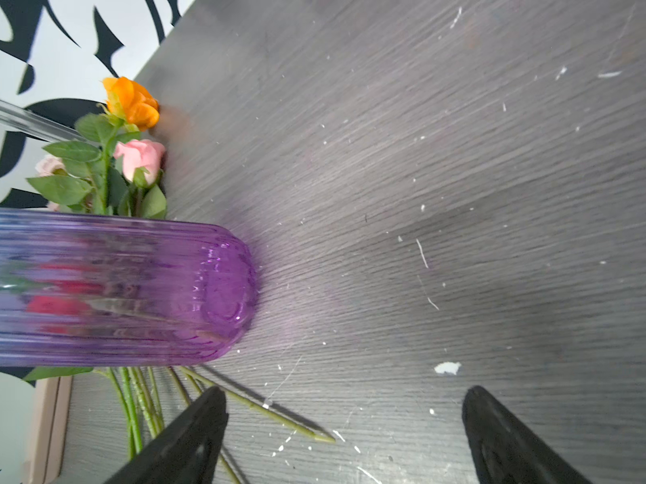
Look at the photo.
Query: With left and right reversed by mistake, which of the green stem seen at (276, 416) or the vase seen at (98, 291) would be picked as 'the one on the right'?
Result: the vase
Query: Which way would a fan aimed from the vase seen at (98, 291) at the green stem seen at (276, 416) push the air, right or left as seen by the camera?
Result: right
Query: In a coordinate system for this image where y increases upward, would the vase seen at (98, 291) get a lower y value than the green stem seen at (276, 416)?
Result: no
